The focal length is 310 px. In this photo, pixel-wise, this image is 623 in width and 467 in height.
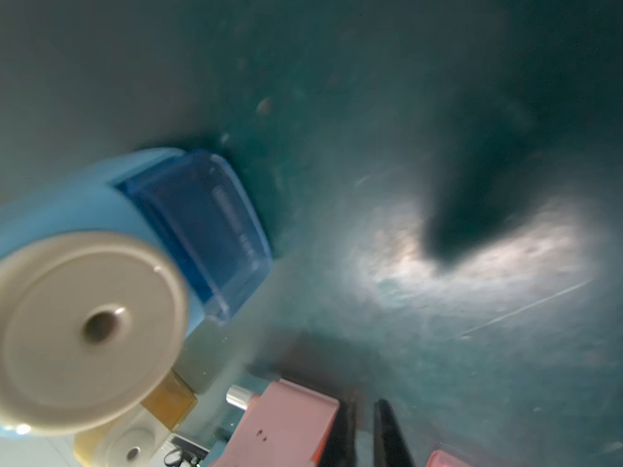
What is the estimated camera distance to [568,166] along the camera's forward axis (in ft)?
0.214

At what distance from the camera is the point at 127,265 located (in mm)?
97

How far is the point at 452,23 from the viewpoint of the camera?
0.212 feet

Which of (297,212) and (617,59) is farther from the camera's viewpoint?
(297,212)

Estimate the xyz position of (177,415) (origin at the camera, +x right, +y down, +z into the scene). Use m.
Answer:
(-0.133, 0.173, 0.332)

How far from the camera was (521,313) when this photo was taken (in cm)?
9.0

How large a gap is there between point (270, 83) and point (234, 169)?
0.124 feet

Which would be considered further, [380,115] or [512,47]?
[380,115]

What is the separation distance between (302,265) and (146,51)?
0.088 metres

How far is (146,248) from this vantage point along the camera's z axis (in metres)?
0.099

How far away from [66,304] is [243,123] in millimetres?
68

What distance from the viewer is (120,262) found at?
9.5 cm

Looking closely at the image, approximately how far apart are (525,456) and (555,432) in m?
0.025

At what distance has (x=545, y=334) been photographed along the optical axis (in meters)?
0.089

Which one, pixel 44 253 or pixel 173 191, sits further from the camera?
pixel 173 191

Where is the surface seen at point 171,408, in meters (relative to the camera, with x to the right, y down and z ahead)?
(-0.137, 0.163, 0.327)

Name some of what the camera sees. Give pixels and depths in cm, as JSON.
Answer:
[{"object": "tray", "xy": [201, 230], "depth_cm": 11.3}]

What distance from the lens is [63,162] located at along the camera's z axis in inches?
7.61
